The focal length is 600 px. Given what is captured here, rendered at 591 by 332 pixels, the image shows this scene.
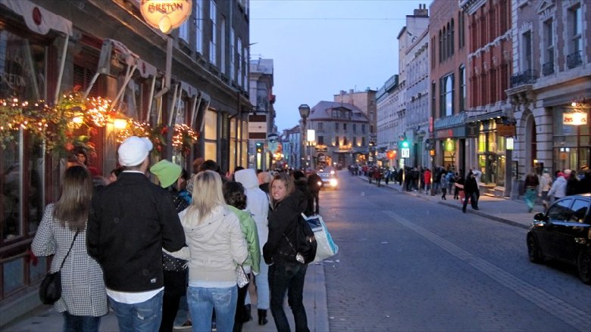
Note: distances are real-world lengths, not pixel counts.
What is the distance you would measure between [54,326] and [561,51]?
2366cm

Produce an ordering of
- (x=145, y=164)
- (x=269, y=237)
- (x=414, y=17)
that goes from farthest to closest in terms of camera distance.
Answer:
(x=414, y=17) → (x=269, y=237) → (x=145, y=164)

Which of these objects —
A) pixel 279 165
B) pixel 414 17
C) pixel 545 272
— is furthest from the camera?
pixel 414 17

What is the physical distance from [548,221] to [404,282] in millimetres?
3483

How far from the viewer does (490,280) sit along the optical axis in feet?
34.2

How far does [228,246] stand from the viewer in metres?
4.86

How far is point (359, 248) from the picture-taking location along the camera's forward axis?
14.4 m

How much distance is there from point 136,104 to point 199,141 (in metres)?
7.56

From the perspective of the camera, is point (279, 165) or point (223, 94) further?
point (279, 165)

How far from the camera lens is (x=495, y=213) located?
23453 mm

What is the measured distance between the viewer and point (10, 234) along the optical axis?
7.73m

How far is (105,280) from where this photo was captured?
4227 mm

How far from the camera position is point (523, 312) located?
8148 mm

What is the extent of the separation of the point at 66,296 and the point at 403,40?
74.4 metres

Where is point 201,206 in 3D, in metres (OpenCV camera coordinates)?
(-0.75, 0.33, 4.80)

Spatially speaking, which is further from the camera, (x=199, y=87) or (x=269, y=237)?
(x=199, y=87)

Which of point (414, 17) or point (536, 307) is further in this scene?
point (414, 17)

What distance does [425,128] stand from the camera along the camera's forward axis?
57.0 m

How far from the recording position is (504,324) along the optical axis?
24.7 ft

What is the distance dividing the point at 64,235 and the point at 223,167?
847 inches

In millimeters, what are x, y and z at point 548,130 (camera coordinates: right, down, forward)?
(11379, -1599, 26828)

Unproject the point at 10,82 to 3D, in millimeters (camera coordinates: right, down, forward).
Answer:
(-3786, -1106, 7930)

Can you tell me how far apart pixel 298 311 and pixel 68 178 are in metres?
2.82
